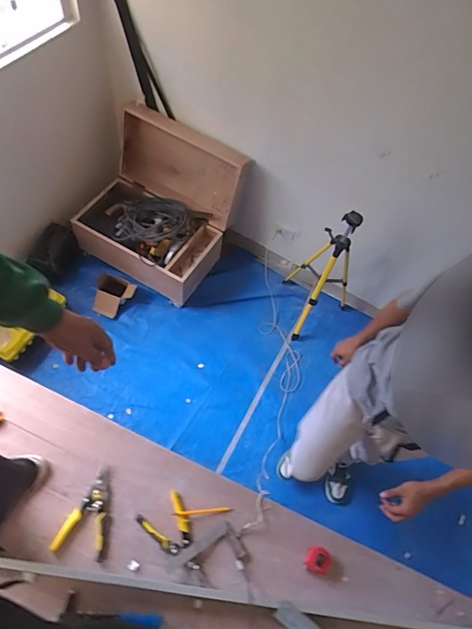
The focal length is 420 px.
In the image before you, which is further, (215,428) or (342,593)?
(215,428)

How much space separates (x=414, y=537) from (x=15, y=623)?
65.43 inches

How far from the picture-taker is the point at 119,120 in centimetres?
208.0

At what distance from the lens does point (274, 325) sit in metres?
2.18

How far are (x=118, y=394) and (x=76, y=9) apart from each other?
1701 mm

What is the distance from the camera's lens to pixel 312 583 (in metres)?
1.08

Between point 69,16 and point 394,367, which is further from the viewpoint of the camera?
point 69,16

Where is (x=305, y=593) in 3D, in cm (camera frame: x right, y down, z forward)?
(17.7, 71.3, 106.2)

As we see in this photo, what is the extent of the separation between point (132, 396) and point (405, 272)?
1415mm

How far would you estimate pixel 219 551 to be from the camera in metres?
1.11

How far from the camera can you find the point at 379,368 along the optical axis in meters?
1.08

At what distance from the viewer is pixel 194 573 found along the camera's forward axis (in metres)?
1.08

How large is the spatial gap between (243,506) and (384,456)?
0.45 m

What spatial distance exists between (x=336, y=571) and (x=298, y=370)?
104.9 centimetres

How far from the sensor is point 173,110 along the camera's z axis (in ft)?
6.49

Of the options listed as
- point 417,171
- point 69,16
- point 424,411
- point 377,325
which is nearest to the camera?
point 424,411

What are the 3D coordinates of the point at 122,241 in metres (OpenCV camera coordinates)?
(-0.576, -0.369, 2.104)

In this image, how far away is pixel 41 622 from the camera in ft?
2.00

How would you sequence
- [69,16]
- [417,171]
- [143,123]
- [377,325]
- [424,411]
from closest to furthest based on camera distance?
[424,411]
[377,325]
[417,171]
[69,16]
[143,123]

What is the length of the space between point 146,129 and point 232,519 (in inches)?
71.13

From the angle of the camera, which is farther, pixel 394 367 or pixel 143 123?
pixel 143 123

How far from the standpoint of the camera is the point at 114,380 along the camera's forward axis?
2047 millimetres

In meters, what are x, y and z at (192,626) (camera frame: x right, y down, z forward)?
(-0.109, 0.783, 1.040)
